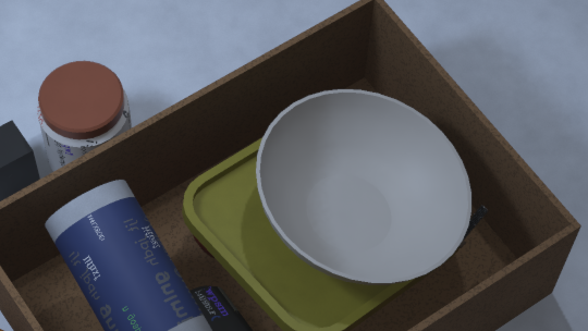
> Tell me how far into the scene the jar at (81, 110) sits, measured from the camera. (in centimetres)
Roughly 117.4 cm
> Does the surface at (180, 254) appear closer to the camera than the bottle at (142, 303) in this picture? Reply YES or NO.
NO
> how far the jar at (81, 110) from the surface at (252, 315)
(in centimetres)
Roughly 21.3 cm
